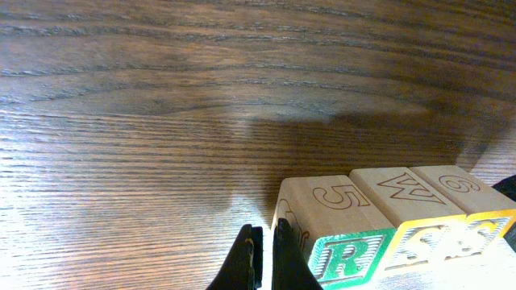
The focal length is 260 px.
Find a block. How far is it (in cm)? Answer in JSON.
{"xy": [343, 229], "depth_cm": 8.2}
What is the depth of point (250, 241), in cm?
8.2
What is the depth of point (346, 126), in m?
0.099
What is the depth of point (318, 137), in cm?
9.8
